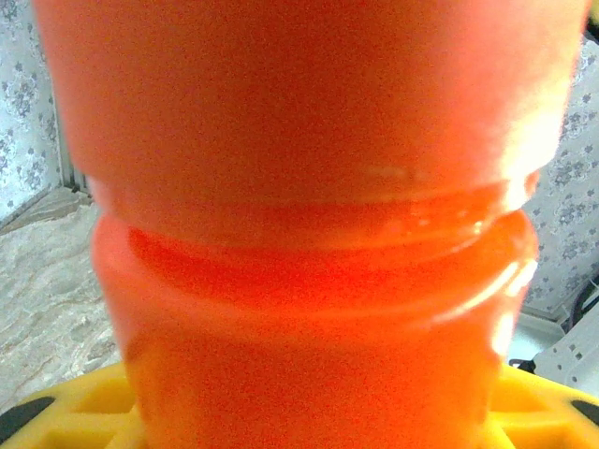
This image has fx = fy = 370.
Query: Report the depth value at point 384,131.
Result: 4.3 centimetres.
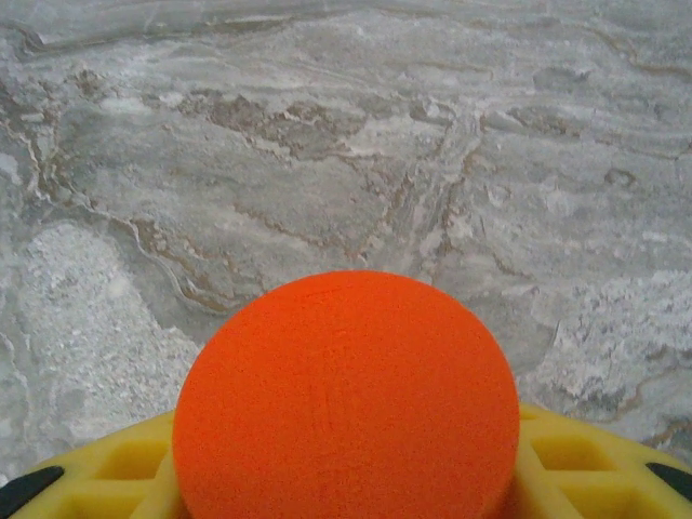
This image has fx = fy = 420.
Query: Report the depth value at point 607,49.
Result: 26.1 centimetres.
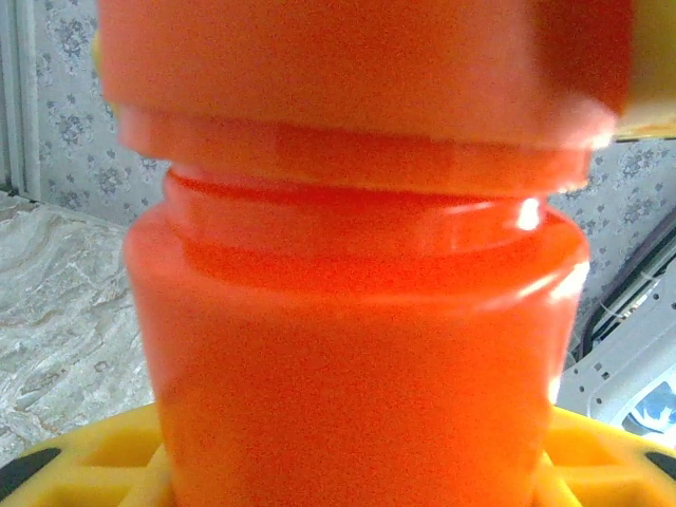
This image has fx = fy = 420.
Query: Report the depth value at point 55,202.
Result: 67.1 centimetres.
